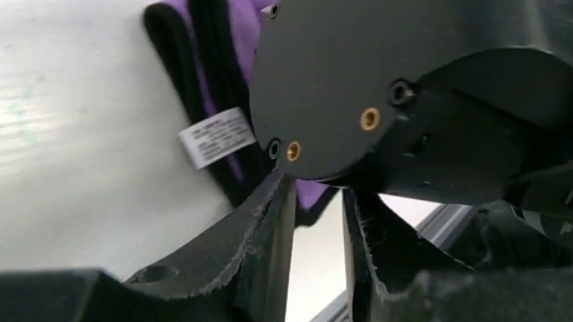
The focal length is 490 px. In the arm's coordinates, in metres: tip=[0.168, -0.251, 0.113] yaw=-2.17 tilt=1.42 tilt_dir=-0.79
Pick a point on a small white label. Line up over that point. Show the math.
Small white label: at (223, 133)
Where the gripper would land: (320, 173)
Offset right in the image: about 0.035 m (measured in the arm's xy plane; from this camera angle, the point appears left of the landing spot)
Offset up in the image: about 0.051 m
Image right, in the arm's axes = (cos(yaw), sin(yaw)) = (cos(-2.17), sin(-2.17)) = (-0.564, -0.826)
Image up, in the arm's axes = (-sin(yaw), cos(yaw)) = (0.826, -0.564)
Move = offset right * image right + offset up * image up = 0.035 * (-0.564, -0.826) + 0.051 * (0.826, -0.564) = (0.022, -0.058) m
Target = tip + move = (0.168, -0.251) + (0.022, -0.058) = (0.190, -0.309) m
Distance to move = sqrt(0.022^2 + (-0.058)^2) = 0.062 m
Lined up to begin with (within 0.02 m)? 0.062 >= 0.02, so no
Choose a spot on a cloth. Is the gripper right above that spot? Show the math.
Cloth: at (204, 27)
Where the gripper would land: (320, 173)
Offset right in the image: about 0.010 m (measured in the arm's xy plane; from this camera angle, the point appears left of the landing spot)
Offset up in the image: about 0.100 m
Image right, in the arm's axes = (cos(yaw), sin(yaw)) = (cos(-2.17), sin(-2.17)) = (-0.564, -0.826)
Image up, in the arm's axes = (-sin(yaw), cos(yaw)) = (0.826, -0.564)
Move = offset right * image right + offset up * image up = 0.010 * (-0.564, -0.826) + 0.100 * (0.826, -0.564) = (0.077, -0.065) m
Target = tip + move = (0.168, -0.251) + (0.077, -0.065) = (0.245, -0.316) m
Distance to move = sqrt(0.077^2 + (-0.065)^2) = 0.101 m
Lined up (within 0.02 m)? 0.101 >= 0.02, so no
